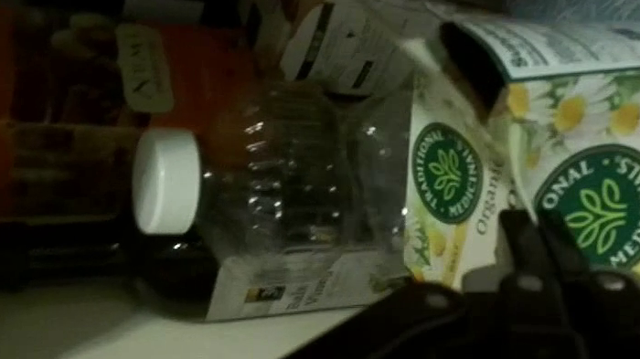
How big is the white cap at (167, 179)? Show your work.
Physical size ~ 4.0 cm
Endpoints: (167, 128), (167, 235)
Apparent size = 235 - 128 = 107 px
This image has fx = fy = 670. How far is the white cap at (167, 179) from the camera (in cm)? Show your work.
Depth = focal length * physical size / apparent size = 670 * 4.0 / 107 = 25.0 cm
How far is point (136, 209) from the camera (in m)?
0.258
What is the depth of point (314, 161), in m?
0.301
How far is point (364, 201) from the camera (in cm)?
31.4
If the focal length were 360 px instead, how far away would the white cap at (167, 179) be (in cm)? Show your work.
Depth = focal length * physical size / apparent size = 360 * 4.0 / 107 = 13.5 cm
